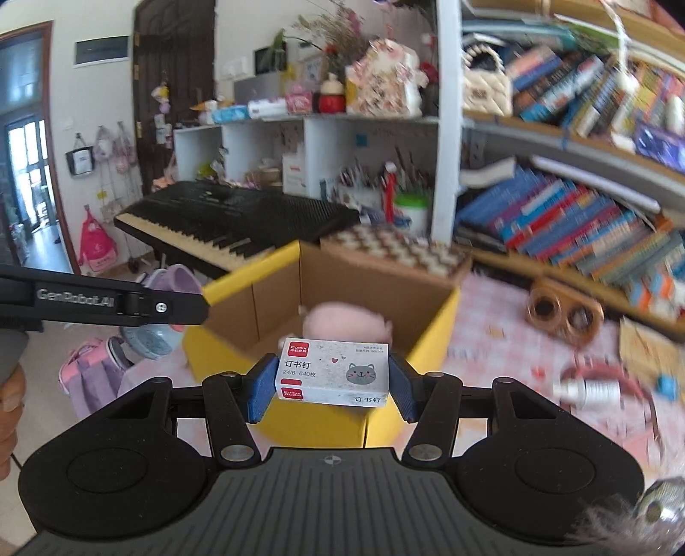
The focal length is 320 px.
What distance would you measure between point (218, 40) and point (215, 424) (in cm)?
171.4

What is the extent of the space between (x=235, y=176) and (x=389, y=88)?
0.733 meters

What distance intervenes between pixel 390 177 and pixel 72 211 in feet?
7.651

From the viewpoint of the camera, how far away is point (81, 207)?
1.804 m

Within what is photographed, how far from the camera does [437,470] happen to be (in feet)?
0.164

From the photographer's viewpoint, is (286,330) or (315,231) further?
(315,231)

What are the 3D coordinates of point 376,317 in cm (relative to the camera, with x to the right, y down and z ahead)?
(5.7, 4.1, 38.8)

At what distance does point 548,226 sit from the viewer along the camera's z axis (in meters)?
0.560

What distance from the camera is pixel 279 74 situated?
984 mm

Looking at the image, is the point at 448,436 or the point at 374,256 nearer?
the point at 448,436

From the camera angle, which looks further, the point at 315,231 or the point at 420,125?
the point at 420,125

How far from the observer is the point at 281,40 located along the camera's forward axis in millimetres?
915

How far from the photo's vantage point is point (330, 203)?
80.9 cm

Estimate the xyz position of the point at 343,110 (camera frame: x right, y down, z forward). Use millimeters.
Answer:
(35, -442, 732)

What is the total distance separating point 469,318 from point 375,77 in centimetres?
51.8

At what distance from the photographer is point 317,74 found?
2.881 feet

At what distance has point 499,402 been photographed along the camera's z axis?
70mm
